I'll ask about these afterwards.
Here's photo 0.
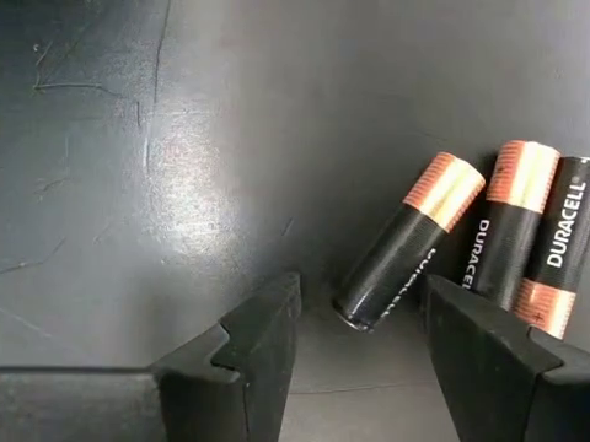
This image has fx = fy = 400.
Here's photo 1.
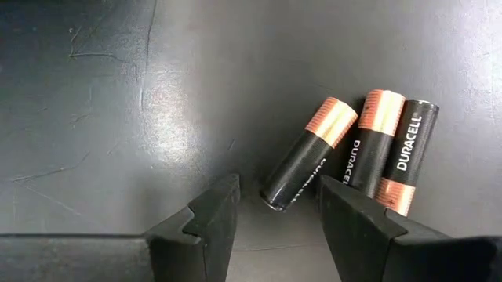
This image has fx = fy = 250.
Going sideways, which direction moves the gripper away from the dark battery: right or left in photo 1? Left.
